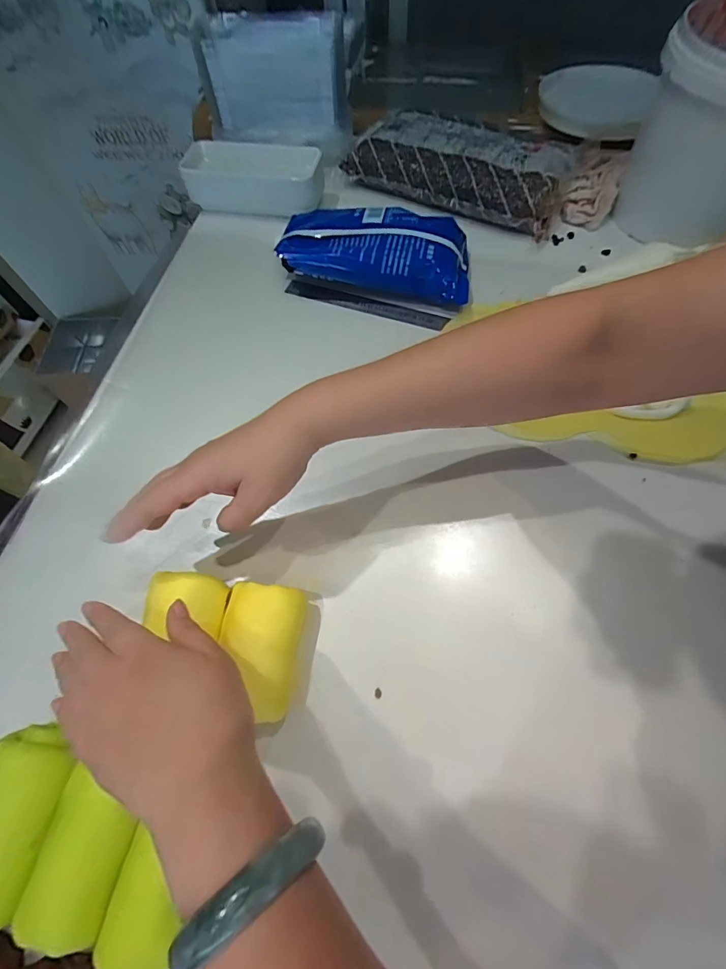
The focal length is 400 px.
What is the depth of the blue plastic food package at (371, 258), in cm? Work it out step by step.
Edges: (275, 245), (470, 282)
Actual size ≈ 26.0 cm
Size in the image = √((470 − 275)² + (282 − 245)²) = 198 px
Distance = focal length × actual size / size in the image = 400 × 26.0 / 198 = 52.5 cm
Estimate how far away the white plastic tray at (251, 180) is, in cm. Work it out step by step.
Edges: (180, 172), (324, 183)
Actual size ≈ 21.5 cm
Size in the image = √((324 − 180)² + (183 − 172)²) = 144 px
Distance = focal length × actual size / size in the image = 400 × 21.5 / 144 = 59.7 cm
